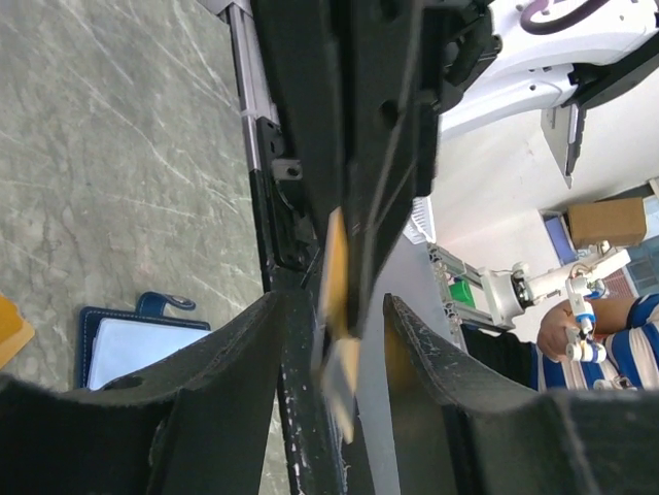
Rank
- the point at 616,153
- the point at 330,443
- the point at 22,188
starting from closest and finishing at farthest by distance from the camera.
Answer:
the point at 22,188 → the point at 330,443 → the point at 616,153

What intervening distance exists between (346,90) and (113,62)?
0.335 m

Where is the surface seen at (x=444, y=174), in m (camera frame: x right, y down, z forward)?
(0.455, -0.286, 1.736)

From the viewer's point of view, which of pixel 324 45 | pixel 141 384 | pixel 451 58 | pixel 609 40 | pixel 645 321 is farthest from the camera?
pixel 645 321

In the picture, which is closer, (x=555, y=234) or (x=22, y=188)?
(x=22, y=188)

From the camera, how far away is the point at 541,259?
234.6 centimetres

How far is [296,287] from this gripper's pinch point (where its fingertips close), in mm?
349

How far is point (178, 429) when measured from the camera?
0.059 m

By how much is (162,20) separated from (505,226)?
2.287 meters

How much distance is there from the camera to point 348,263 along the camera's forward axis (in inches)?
6.43

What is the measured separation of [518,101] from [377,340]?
343 mm

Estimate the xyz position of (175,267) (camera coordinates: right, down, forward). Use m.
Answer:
(-0.127, 0.017, 0.374)

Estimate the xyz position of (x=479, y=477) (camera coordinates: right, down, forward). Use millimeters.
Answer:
(17, 26, 50)

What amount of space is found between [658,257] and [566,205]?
0.563 m

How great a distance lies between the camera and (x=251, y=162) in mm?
524

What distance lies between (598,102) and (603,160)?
181.9cm

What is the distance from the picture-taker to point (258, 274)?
1.498ft

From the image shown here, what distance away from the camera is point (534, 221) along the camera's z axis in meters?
2.392

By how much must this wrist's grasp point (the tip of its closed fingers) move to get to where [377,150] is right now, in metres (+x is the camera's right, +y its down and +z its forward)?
(0.016, -0.053, 0.008)

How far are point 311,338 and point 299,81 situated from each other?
368 mm

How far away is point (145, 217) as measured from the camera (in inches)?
14.52

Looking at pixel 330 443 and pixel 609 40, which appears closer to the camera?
pixel 609 40

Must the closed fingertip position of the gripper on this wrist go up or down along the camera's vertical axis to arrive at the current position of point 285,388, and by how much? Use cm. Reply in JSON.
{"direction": "down", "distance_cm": 11.6}

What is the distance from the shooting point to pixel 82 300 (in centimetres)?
30.1

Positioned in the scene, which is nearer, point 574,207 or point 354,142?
point 354,142

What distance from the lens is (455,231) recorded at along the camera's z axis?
2.432 m

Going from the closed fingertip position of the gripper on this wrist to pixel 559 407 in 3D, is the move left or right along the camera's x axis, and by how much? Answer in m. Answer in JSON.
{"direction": "right", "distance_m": 0.016}
